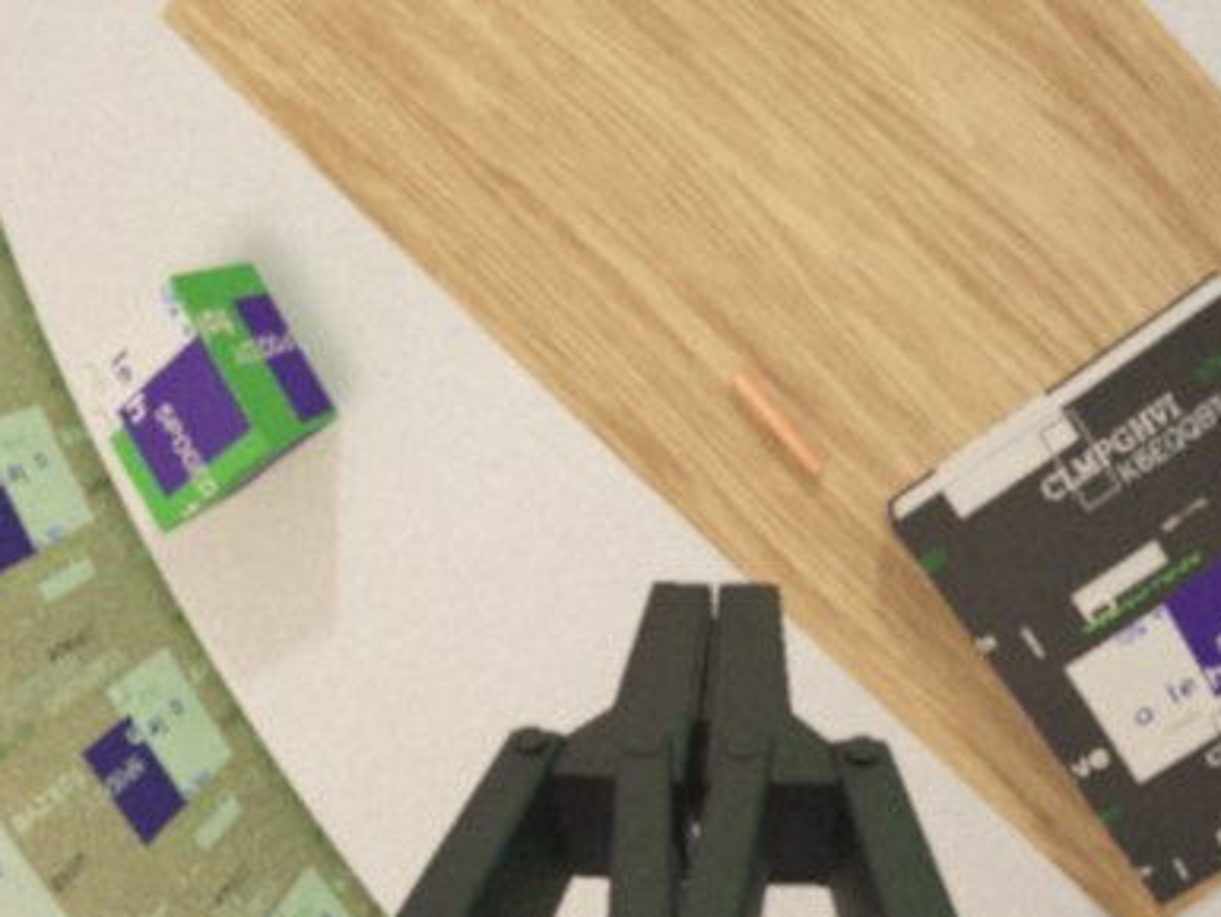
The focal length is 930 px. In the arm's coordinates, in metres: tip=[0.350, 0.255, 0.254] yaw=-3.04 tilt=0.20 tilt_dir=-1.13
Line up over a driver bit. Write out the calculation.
Driver bit: pixel (778, 420)
Where the gripper would land: (784, 409)
Gap right in the picture ≈ -0.002 m
Gap up in the picture ≈ -0.002 m
Picture right, in the arm's axes = (cos(yaw), sin(yaw)) = (cos(-3.04), sin(-3.04)) = (-0.995, -0.101)
Picture up, in the arm's axes = (-sin(yaw), cos(yaw)) = (0.101, -0.995)
Move = gap right × picture right + gap up × picture up = -0.002 × (-0.995, -0.101) + (-0.002) × (0.101, -0.995) = (0.002, 0.002) m
Goal = tip + move = (0.350, 0.255) + (0.002, 0.002) = (0.352, 0.257) m
Distance to move = √(0.002² + 0.002²) = 0.003 m
Lined up already (within 0.02 m)? 0.003 < 0.02, so yes
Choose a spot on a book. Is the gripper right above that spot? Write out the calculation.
Book: pixel (1178, 588)
Where the gripper would land: (784, 409)
Gap right in the picture ≈ 0.143 m
Gap up in the picture ≈ -0.052 m
Picture right, in the arm's axes = (cos(yaw), sin(yaw)) = (cos(-3.04), sin(-3.04)) = (-0.995, -0.101)
Picture up, in the arm's axes = (-sin(yaw), cos(yaw)) = (0.101, -0.995)
Move = gap right × picture right + gap up × picture up = 0.143 × (-0.995, -0.101) + (-0.052) × (0.101, -0.995) = (-0.148, 0.037) m
Goal = tip + move = (0.350, 0.255) + (-0.148, 0.037) = (0.202, 0.292) m
Distance to move = √((-0.148)² + 0.037²) = 0.153 m
Lined up (within 0.02 m)? 0.153 ≥ 0.02, so no
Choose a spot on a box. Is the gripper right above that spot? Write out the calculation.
Box: pixel (204, 391)
Where the gripper would land: (784, 409)
Gap right in the picture ≈ -0.203 m
Gap up in the picture ≈ 0.018 m
Picture right, in the arm's axes = (cos(yaw), sin(yaw)) = (cos(-3.04), sin(-3.04)) = (-0.995, -0.101)
Picture up, in the arm's axes = (-sin(yaw), cos(yaw)) = (0.101, -0.995)
Move = gap right × picture right + gap up × picture up = -0.203 × (-0.995, -0.101) + 0.018 × (0.101, -0.995) = (0.204, 0.003) m
Goal = tip + move = (0.350, 0.255) + (0.204, 0.003) = (0.554, 0.258) m
Distance to move = √(0.204² + 0.003²) = 0.204 m
Lined up (within 0.02 m)? 0.204 ≥ 0.02, so no
